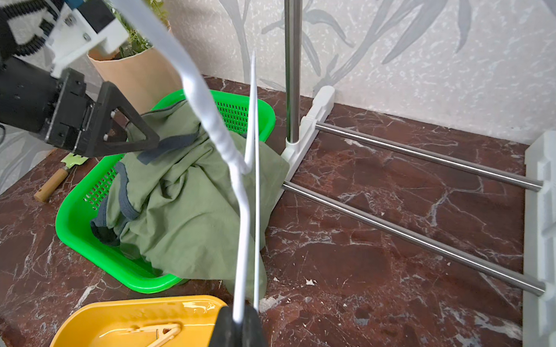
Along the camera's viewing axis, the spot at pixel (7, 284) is 15 inches out.
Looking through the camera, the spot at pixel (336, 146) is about 22 inches away.
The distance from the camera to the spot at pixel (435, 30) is 20 inches.
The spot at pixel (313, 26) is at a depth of 23 inches.
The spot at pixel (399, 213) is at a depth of 18 inches.
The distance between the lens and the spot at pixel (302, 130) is 21 inches.
